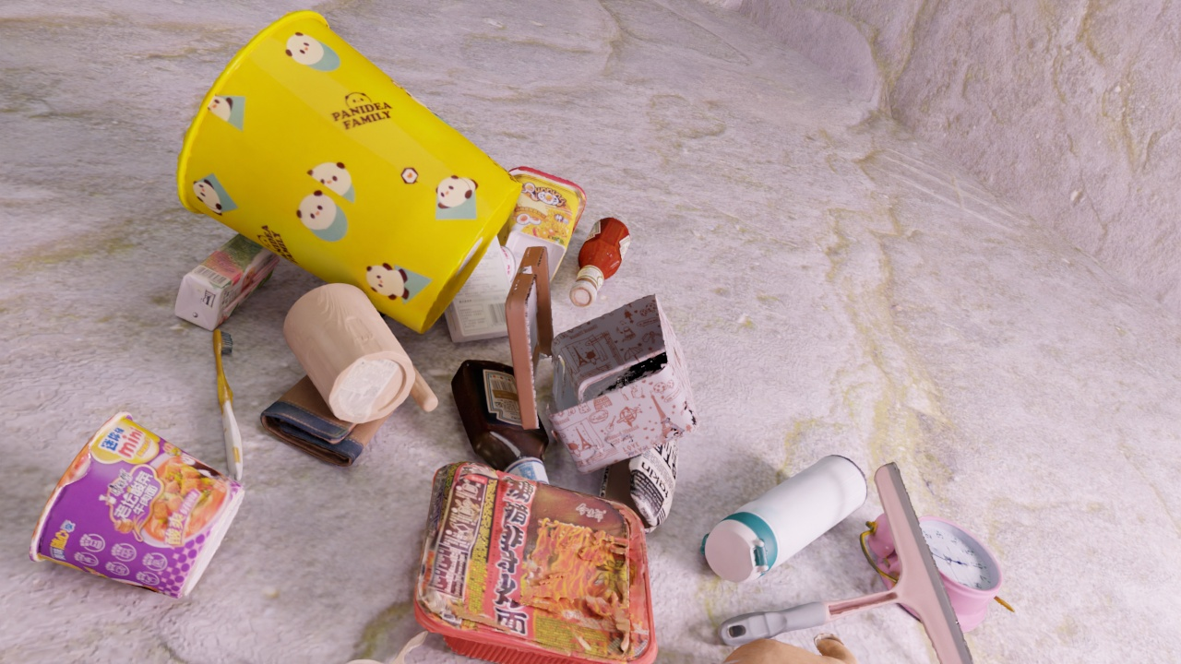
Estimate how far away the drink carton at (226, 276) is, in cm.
85.0
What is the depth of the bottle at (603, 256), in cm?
114.9
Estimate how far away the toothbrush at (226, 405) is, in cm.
74.5
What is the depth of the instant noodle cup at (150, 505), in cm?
58.0
